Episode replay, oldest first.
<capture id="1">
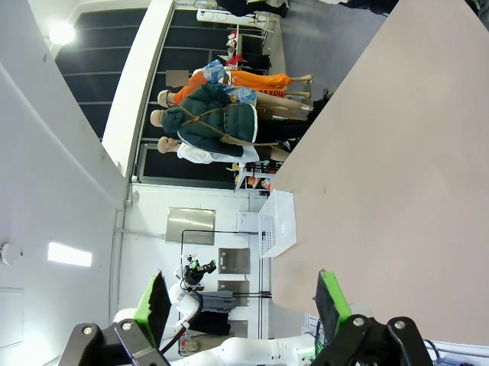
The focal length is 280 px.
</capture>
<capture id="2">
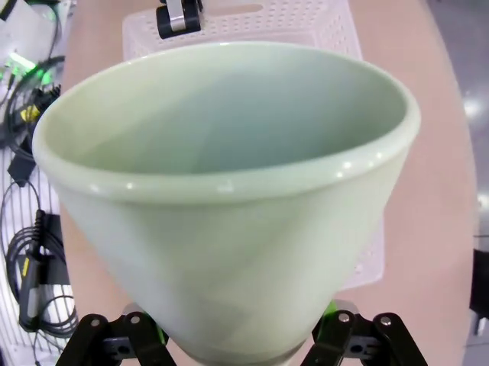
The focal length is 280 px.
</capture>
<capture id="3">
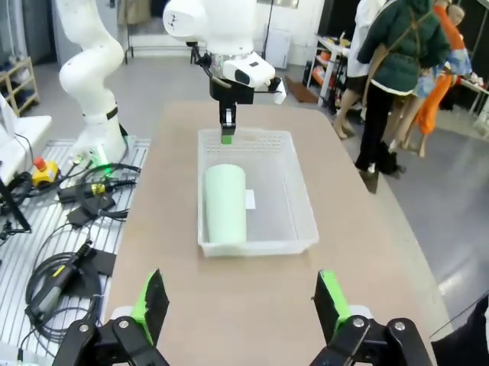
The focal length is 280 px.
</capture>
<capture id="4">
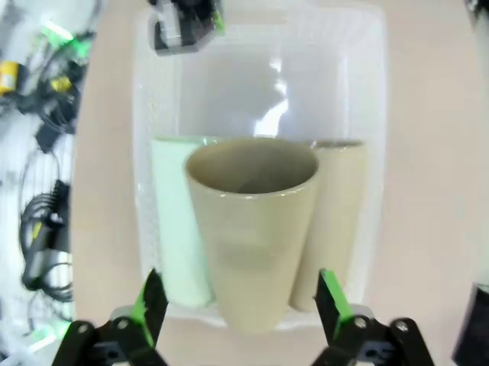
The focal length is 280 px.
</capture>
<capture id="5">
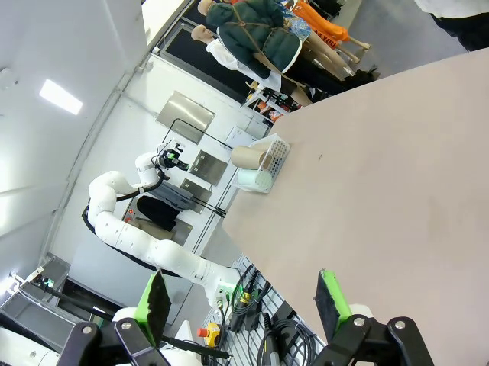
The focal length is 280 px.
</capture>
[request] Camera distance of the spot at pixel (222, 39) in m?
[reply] 1.90
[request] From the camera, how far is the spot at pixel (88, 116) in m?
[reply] 3.37
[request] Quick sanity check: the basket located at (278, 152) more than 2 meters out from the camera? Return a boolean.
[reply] false
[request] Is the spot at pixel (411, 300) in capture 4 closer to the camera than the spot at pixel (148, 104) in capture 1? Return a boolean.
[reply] true
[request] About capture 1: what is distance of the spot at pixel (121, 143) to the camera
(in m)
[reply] 4.00
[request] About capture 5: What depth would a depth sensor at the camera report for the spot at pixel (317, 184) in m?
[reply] 0.69
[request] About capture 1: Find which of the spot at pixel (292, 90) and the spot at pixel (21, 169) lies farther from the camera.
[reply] spot at pixel (292, 90)
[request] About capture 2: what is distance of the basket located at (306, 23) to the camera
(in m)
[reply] 0.31
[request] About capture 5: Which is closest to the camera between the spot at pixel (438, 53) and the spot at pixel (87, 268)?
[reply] spot at pixel (438, 53)
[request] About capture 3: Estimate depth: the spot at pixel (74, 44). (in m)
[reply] 2.96
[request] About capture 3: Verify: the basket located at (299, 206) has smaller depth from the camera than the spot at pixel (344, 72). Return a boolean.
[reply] true
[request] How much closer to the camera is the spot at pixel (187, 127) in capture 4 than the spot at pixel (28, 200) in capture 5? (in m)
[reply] 2.45
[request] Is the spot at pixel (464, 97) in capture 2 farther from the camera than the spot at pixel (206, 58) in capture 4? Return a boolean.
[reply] true
